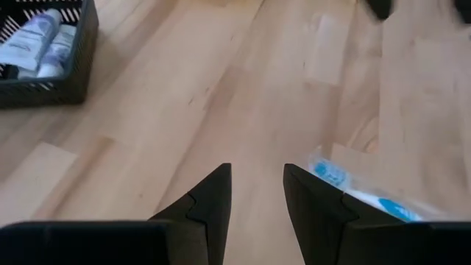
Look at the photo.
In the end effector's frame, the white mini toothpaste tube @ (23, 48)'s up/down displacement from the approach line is 5.6 centimeters up.
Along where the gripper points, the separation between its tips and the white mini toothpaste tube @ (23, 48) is 15.8 centimeters.
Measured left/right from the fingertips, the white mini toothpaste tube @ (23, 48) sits 22.8 centimeters to the left.
